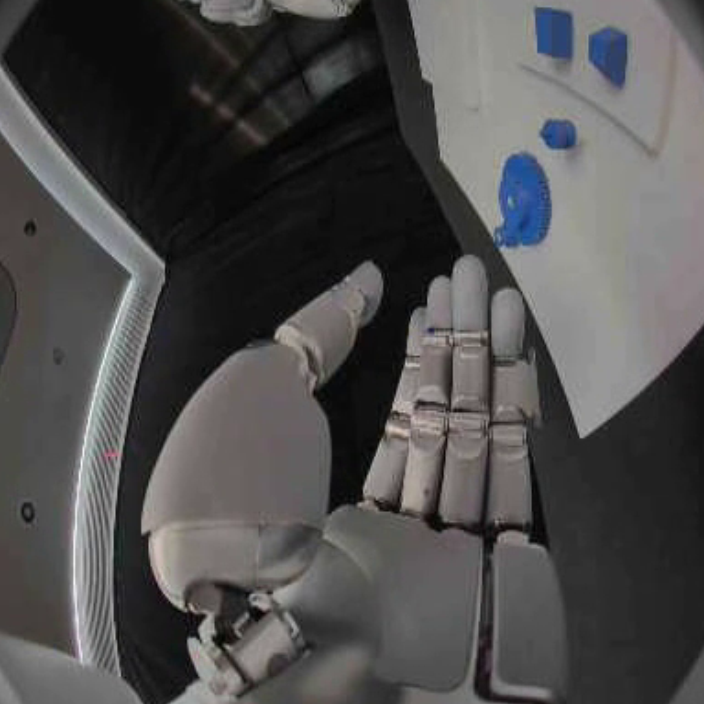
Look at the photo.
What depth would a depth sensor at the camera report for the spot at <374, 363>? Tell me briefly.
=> Looks like 71.6 cm.
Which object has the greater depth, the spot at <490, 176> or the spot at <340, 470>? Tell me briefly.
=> The spot at <340, 470>, I'd say.
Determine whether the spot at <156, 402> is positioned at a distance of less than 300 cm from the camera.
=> Yes
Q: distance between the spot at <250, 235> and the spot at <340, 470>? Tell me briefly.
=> Approximately 106.3 cm.
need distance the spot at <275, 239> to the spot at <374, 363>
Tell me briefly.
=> Just about 72.9 cm.
